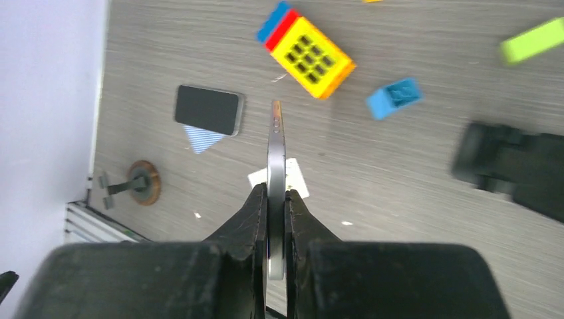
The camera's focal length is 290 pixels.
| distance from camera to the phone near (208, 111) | 20 inches |
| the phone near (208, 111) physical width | 3 inches |
